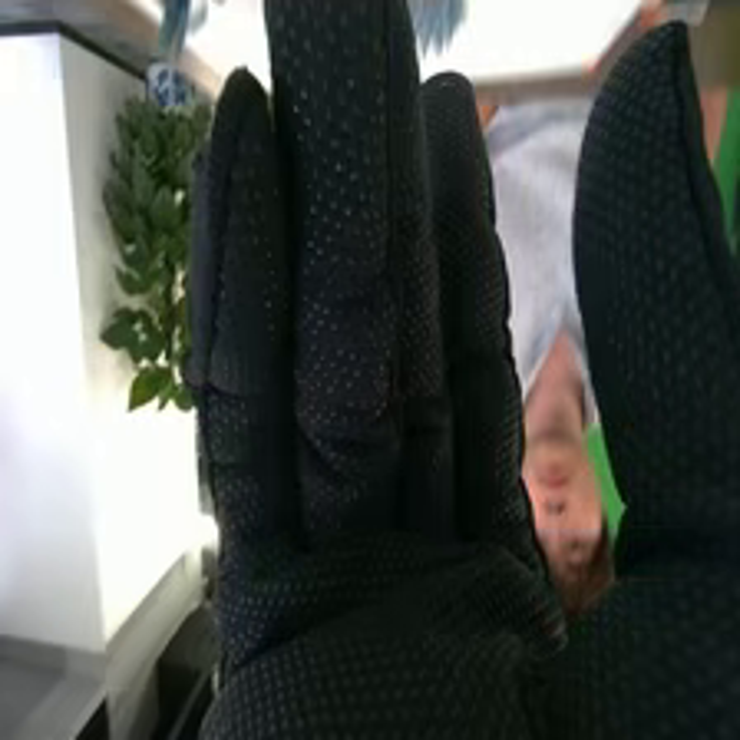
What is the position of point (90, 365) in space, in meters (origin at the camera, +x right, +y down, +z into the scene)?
(-1.210, -0.004, 1.584)

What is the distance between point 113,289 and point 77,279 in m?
0.157

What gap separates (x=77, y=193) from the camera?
150.1 cm

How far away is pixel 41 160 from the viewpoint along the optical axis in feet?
4.817

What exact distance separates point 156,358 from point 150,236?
0.312 metres

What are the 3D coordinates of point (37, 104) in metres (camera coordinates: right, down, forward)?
(-1.310, -0.577, 1.448)

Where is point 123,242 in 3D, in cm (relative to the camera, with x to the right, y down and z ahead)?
(-112.5, -31.4, 166.9)

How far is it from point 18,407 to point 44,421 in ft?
0.358

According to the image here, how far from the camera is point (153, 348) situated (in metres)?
1.692

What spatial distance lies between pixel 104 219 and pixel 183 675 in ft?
5.673

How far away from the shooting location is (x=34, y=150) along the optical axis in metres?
1.463

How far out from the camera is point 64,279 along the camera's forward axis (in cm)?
151.7

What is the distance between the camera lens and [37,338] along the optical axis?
1.545 metres

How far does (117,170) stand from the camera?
1.648 metres

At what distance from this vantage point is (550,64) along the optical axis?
242 mm

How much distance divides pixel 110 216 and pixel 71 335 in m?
0.329

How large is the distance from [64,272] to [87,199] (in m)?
0.191

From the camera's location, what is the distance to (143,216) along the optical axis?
5.485 ft
